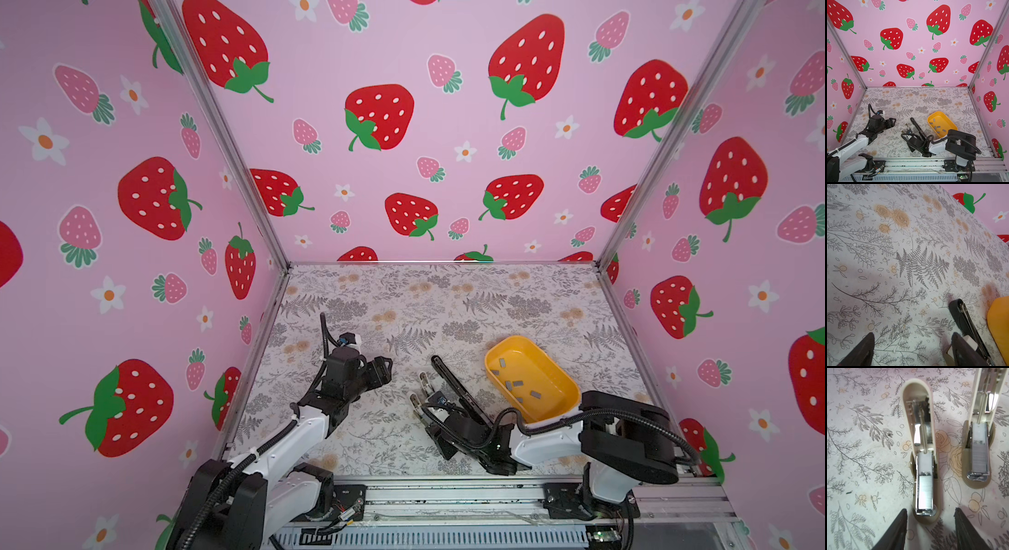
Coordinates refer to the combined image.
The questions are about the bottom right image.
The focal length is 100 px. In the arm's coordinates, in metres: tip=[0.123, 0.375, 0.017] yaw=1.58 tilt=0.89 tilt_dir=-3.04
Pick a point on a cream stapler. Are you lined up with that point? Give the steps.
Cream stapler: at (924, 456)
Spot straight below the gripper: (929, 514)
Gap right in the image ≈ -0.003 m
Gap up in the image ≈ 0.047 m
Image right, in the arm's axes = (cos(yaw), sin(yaw)) = (cos(1.58), sin(1.58)) = (-0.009, 1.000)
Image up, in the arm's axes = (-sin(yaw), cos(yaw)) = (-1.000, -0.009)
Move = gap right × image right + gap up × image up = -0.003 × (-0.009, 1.000) + 0.047 × (-1.000, -0.009) = (-0.047, -0.003) m
Goal = tip + move = (0.123, 0.375) + (-0.047, -0.003) = (0.076, 0.372) m
Distance to move = √((-0.047)² + (-0.003)²) = 0.047 m
Lined up (within 0.02 m)? 0.047 ≥ 0.02, so no
